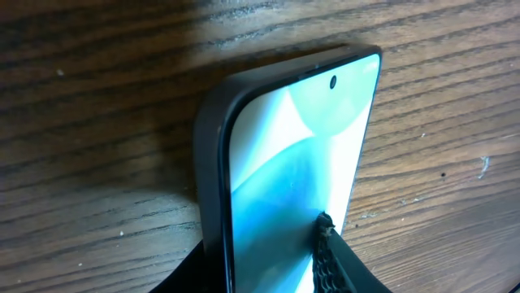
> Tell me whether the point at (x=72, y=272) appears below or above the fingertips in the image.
below
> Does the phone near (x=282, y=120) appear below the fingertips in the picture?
no
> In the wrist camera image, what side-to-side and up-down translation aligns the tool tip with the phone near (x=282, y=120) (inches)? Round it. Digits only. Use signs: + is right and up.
(0, 2)
